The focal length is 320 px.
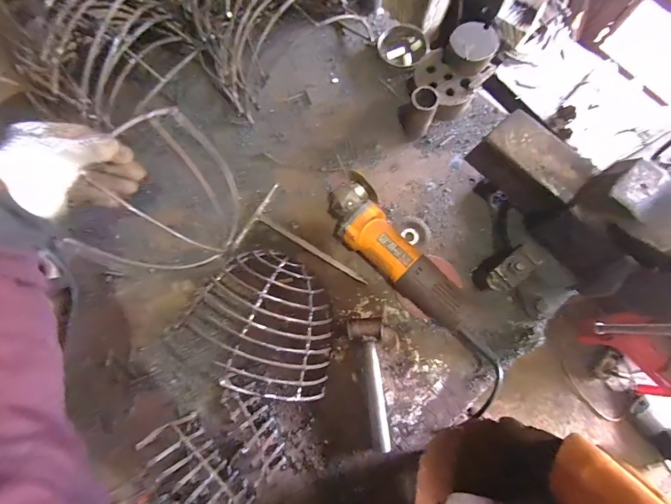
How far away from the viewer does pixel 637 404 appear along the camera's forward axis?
1.13 m

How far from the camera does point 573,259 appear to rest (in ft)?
1.39

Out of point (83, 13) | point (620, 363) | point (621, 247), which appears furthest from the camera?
point (620, 363)

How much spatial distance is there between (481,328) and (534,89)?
1003 millimetres

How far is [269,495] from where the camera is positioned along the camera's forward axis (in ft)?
1.41

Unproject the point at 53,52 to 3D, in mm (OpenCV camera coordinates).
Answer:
(-363, -257, 408)

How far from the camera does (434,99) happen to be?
0.48 meters

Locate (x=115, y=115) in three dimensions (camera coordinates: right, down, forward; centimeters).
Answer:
(-33.3, -20.7, 48.0)

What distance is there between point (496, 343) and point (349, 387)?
0.747 ft

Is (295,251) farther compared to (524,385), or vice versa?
(524,385)

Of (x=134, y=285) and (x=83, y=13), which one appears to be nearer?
(x=83, y=13)

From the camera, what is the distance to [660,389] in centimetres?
109.2

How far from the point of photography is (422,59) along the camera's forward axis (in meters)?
0.54

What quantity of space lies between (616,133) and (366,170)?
3.299 ft

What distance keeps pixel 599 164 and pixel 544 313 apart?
901mm

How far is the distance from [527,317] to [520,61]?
102.0cm

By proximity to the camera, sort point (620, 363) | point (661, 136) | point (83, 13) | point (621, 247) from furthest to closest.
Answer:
1. point (620, 363)
2. point (661, 136)
3. point (83, 13)
4. point (621, 247)

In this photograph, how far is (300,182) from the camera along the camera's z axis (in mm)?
539

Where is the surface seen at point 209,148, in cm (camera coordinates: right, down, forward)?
(-18.9, -15.6, 47.7)

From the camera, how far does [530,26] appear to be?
105.9cm

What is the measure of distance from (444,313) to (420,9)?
4.216ft

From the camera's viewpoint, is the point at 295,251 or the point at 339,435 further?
the point at 295,251

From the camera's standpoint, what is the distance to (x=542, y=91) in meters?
1.07
